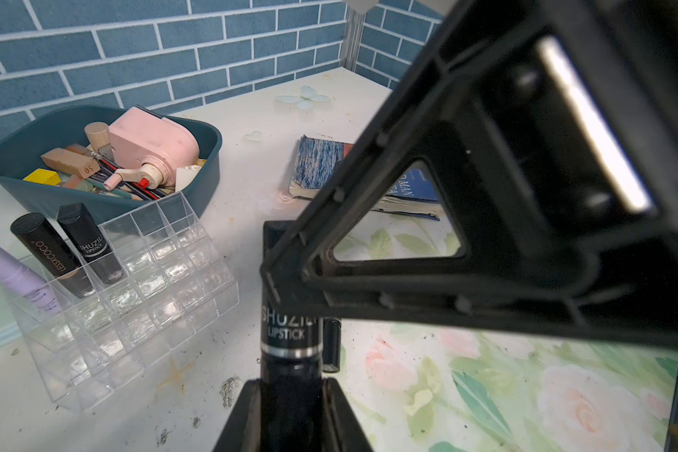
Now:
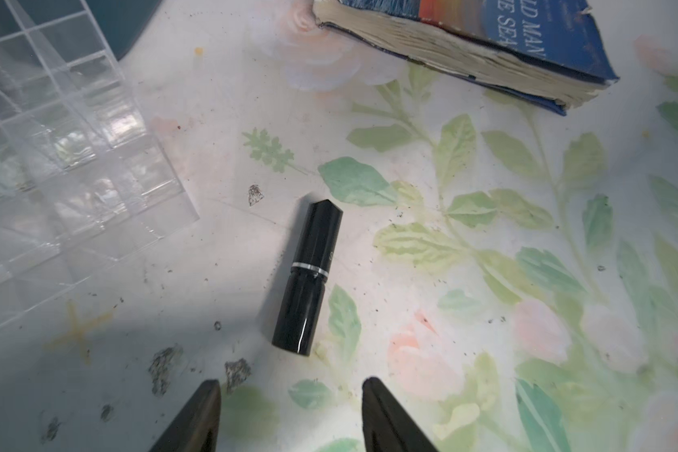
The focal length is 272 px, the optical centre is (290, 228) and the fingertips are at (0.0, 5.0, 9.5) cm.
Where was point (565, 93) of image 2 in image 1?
[432, 210]
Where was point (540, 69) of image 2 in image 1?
[412, 201]
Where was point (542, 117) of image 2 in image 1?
[427, 223]
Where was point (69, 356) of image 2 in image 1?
[171, 390]
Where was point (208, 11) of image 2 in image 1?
[234, 200]
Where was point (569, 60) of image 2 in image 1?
[425, 196]
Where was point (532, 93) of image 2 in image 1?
[415, 212]
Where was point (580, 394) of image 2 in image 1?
[495, 375]
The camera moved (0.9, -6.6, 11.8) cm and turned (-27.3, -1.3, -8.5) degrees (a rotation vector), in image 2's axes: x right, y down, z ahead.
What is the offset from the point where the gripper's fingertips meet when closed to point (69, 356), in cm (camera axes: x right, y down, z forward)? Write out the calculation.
Match in image 1: (171, 390)
Lens distortion: small
Corrected for the turn = (171, 390) rotated by (27.3, 1.3, 8.5) degrees = (182, 229)
Disparity in y = 229 − 356 = -127 px
Pixels from centre = 229 − 228 = 1 px
Depth = (focal length × move down − pixels from centre × move ahead) ÷ disparity = (272 × (-6.6) − 1 × 11.8) ÷ (-127) = (-1795.2 − 11.8) ÷ (-127) = -1807 ÷ (-127) = 14.2 cm
Right of the camera ≈ -11.6 cm
Down from the camera ≈ 6.3 cm
From the fingertips = (right, down, depth) − fingertips = (-11.6, 6.3, 14.2) − (0.0, 5.0, 9.5) = (-11.6, 1.3, 4.7) cm
If I closed now, would that point be between the fingertips? no
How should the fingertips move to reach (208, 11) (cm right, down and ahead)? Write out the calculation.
Match in image 1: (234, 200)
Lens distortion: small
Corrected for the turn = (234, 200) rotated by (27.3, 1.3, 8.5) degrees = (247, 41)
Disparity in x = 247 − 208 = 39 px
Pixels from centre = 247 − 290 = -43 px
Depth = (focal length × move right − pixels from centre × move ahead) ÷ disparity = (272 × 0.9 − (-43) × 11.8) ÷ 39 = (244.8 − (-507.4)) ÷ 39 = 752.2 ÷ 39 = 19.3 cm
Right of the camera ≈ -5.8 cm
Down from the camera ≈ -14.4 cm
From the fingertips = (right, down, depth) − fingertips = (-5.8, -14.4, 19.3) − (0.0, 5.0, 9.5) = (-5.8, -19.4, 9.8) cm
If I closed now, would that point be between the fingertips? no
